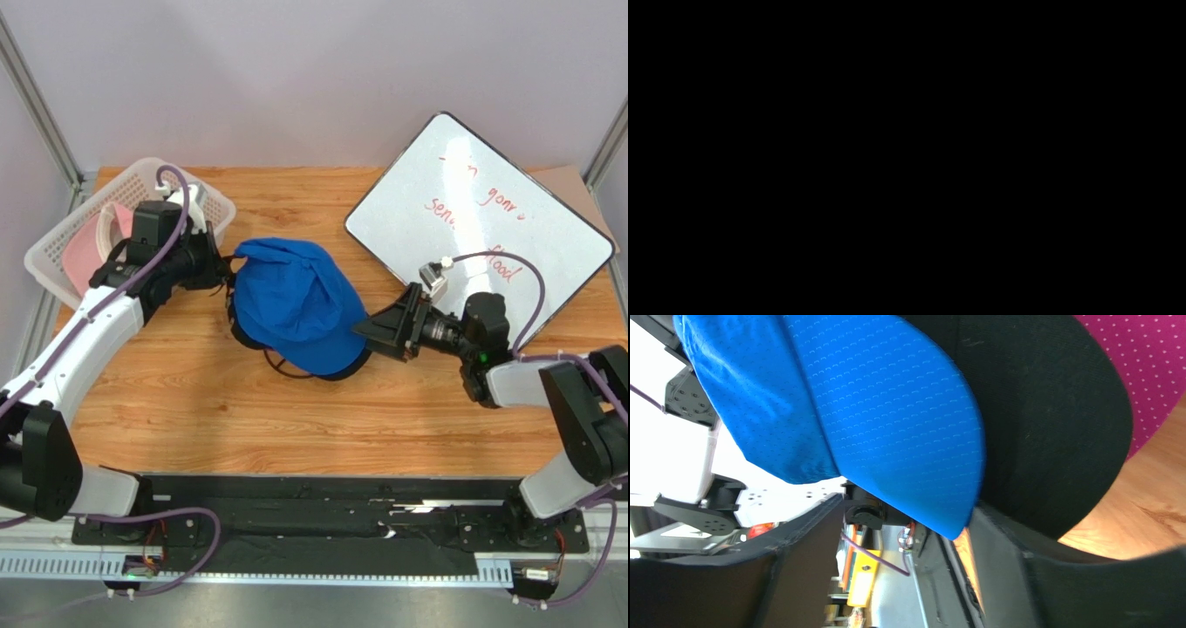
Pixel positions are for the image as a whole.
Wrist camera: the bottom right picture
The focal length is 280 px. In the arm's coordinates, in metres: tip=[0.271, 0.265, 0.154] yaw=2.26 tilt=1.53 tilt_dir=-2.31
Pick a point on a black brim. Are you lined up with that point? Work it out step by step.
Black brim: pixel (1047, 413)
Going straight down, the gripper lands at: (1110, 527)
Error right in the picture ≈ 0.068 m (measured in the arm's xy plane; from this camera angle, the point appears left of the landing spot)
Error up in the picture ≈ 0.014 m
Picture right, in the arm's axes = (cos(yaw), sin(yaw)) = (cos(2.26), sin(2.26)) = (-0.636, 0.772)
Picture up, in the arm's axes = (-sin(yaw), cos(yaw)) = (-0.772, -0.636)
Move = error right × picture right + error up × picture up = 0.068 × (-0.636, 0.772) + 0.014 × (-0.772, -0.636) = (-0.054, 0.044) m
Goal = tip + move = (0.271, 0.265) + (-0.054, 0.044) = (0.217, 0.309) m
Distance to move = √((-0.054)² + 0.044²) = 0.070 m
Lined up (within 0.02 m)? 0.070 ≥ 0.02, so no
